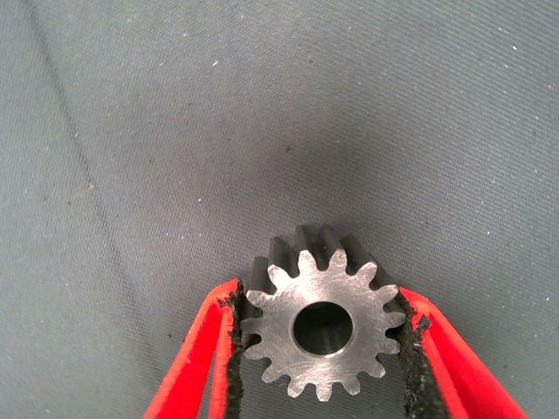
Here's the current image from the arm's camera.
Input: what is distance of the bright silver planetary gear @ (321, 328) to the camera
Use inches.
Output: 3.3
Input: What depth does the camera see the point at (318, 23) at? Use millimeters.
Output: 91
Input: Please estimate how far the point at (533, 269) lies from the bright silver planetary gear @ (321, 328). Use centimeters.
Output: 7.4
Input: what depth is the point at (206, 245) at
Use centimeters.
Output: 10.3
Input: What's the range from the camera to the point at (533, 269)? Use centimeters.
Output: 10.6
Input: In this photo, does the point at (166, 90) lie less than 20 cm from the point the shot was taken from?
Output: Yes.
